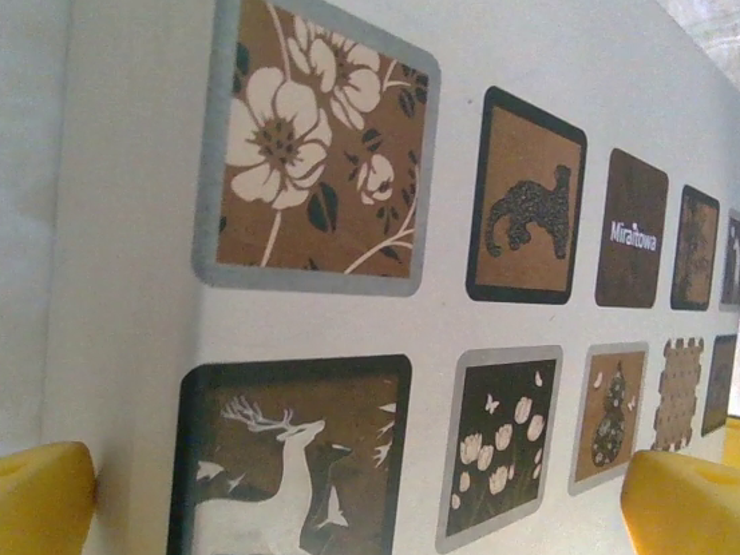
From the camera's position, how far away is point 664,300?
0.520ft

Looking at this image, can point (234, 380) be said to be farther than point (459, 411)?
No

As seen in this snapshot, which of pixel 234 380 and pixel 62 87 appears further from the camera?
pixel 62 87

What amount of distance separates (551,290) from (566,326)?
1.1 centimetres

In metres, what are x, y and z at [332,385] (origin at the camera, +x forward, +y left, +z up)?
(0.079, 0.006, -0.016)

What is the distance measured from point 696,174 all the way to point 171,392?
0.167 m

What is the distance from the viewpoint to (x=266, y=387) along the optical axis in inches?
2.83

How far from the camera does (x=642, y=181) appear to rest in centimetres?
14.2

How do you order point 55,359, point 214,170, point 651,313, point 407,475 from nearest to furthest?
point 214,170, point 407,475, point 55,359, point 651,313

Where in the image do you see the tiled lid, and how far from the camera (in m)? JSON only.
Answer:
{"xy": [339, 158], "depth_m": 0.076}

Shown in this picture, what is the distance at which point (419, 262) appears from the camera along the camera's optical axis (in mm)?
88

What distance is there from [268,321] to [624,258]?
10.5 cm

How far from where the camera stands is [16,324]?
0.395 feet

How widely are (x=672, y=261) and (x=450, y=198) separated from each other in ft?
0.341

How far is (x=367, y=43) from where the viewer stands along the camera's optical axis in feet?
0.254

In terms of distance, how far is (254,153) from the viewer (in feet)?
0.223

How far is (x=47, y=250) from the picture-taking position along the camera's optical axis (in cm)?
12.3

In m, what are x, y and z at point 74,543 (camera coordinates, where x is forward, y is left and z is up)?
(0.087, 0.050, -0.045)
